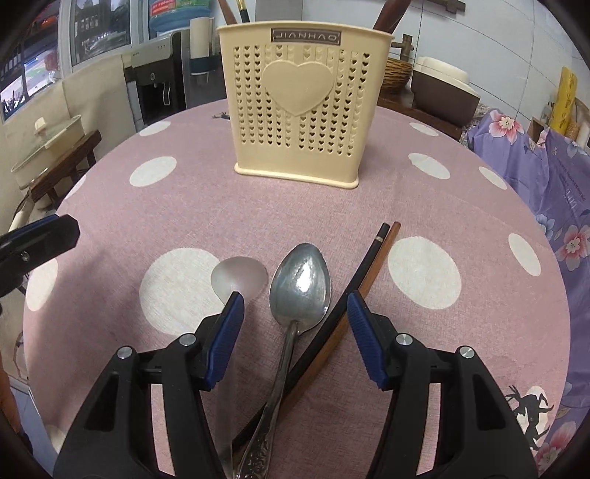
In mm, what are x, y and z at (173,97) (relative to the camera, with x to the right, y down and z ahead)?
(-463, -535, 650)

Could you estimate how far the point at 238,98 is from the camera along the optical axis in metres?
0.167

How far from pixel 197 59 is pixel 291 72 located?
0.727m

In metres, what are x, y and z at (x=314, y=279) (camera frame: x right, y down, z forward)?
(0.011, 0.024, 0.131)

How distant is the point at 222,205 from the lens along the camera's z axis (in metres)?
0.197

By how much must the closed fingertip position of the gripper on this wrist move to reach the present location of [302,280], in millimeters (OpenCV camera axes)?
(3, -12, 1)

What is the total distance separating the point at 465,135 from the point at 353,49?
0.644 m

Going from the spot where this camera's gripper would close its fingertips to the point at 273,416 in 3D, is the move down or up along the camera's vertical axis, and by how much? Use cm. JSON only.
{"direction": "down", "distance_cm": 5.4}

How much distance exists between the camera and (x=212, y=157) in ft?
0.840

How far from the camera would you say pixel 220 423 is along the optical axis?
0.281 ft

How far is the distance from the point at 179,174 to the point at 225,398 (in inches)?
9.05

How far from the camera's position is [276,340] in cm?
12.2

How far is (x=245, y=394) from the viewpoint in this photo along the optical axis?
9.9cm

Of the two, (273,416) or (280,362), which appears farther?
(280,362)

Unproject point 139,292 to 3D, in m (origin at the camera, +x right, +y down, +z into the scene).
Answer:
(-0.113, 0.040, 0.133)

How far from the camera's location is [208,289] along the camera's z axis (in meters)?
0.141

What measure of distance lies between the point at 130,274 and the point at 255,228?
111mm

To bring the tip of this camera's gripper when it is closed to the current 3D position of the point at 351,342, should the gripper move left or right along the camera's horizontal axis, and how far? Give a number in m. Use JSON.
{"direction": "right", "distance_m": 0.032}

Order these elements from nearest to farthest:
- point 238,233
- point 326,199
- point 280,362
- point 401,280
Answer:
1. point 280,362
2. point 401,280
3. point 238,233
4. point 326,199

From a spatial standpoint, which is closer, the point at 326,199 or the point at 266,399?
the point at 266,399

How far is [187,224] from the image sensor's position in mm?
178

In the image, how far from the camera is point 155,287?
5.41 inches

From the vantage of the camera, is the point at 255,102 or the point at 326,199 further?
the point at 326,199

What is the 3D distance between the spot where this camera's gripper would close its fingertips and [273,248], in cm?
5.1

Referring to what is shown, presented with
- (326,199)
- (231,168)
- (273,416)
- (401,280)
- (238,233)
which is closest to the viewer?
(273,416)

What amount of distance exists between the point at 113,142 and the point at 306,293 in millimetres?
1111

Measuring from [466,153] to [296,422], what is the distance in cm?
51.8
